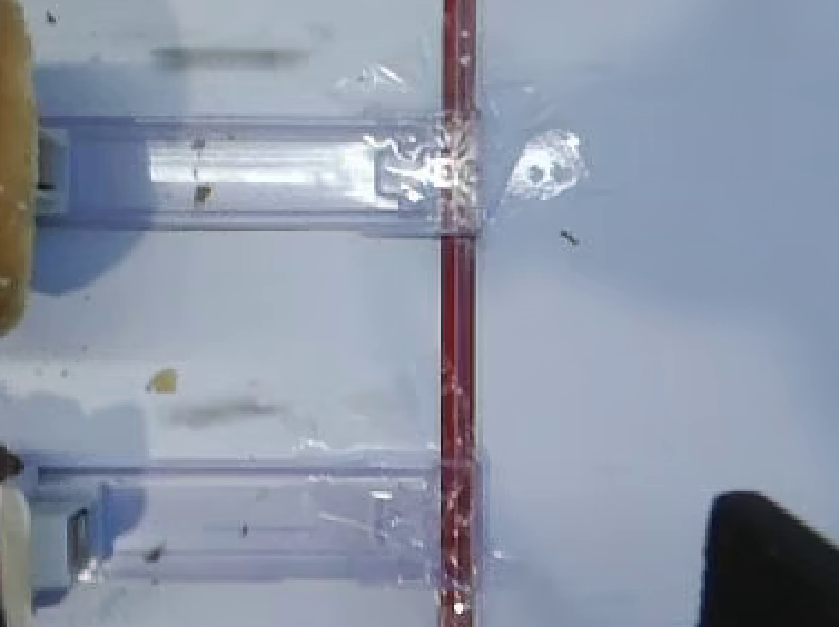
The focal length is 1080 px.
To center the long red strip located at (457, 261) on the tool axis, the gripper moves 3.4 centimetres right and 4.6 centimetres down.
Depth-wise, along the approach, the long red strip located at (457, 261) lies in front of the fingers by 21.4 centimetres.
